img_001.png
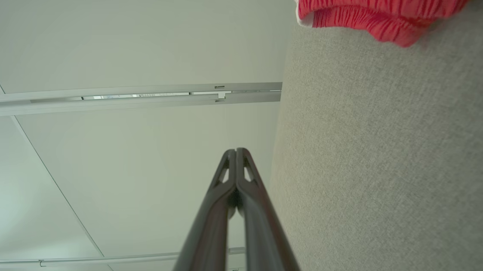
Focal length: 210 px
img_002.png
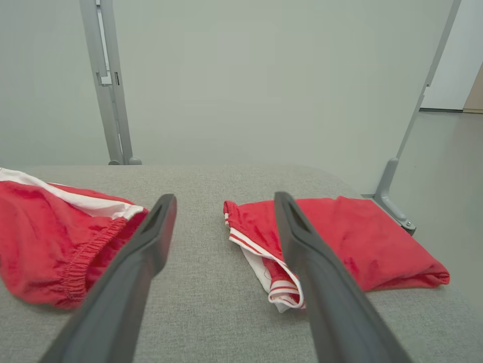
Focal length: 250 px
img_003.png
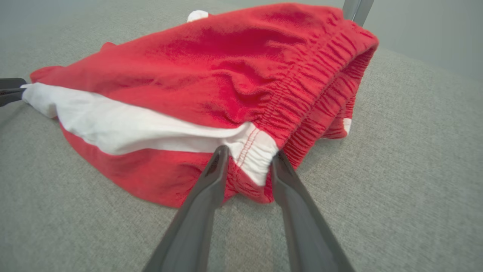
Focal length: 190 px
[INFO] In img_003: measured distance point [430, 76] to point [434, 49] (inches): 15.0
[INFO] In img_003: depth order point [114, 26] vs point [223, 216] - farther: point [114, 26]
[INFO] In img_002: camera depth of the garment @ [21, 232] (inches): 8.9
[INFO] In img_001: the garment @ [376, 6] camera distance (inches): 4.6
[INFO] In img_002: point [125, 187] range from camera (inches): 15.3
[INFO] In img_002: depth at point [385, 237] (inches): 11.7
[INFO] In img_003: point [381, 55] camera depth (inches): 9.7
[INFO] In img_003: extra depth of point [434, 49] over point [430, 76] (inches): 9.2
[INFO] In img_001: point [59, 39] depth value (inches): 24.0
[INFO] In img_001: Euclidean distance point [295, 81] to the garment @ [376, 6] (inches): 8.7
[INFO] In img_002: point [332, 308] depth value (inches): 2.5
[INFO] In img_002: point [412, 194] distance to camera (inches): 58.6
